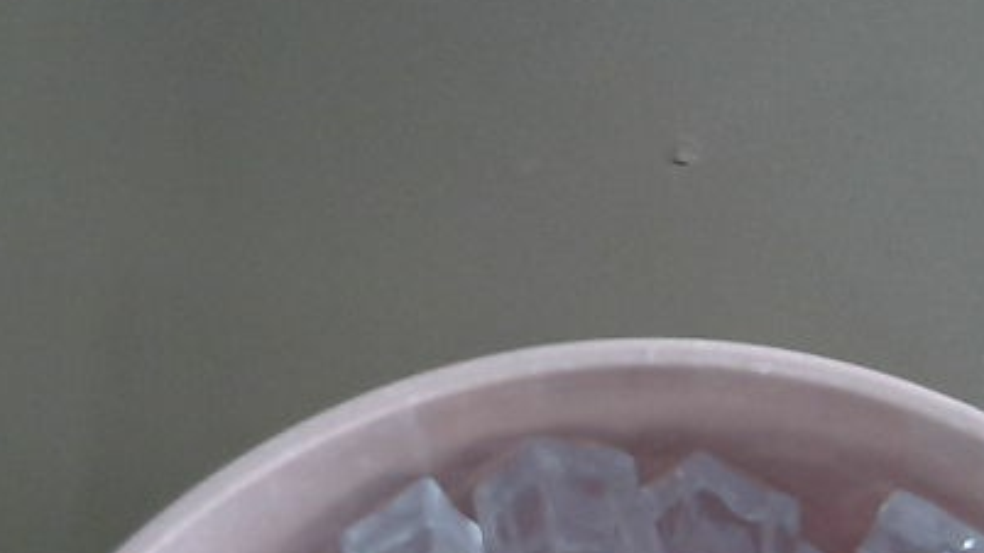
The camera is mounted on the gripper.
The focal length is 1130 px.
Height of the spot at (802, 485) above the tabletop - 2 inches
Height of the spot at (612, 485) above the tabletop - 2 inches
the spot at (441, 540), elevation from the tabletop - 2 inches
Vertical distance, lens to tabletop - 10 inches
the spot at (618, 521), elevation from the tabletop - 2 inches
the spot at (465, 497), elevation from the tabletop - 2 inches
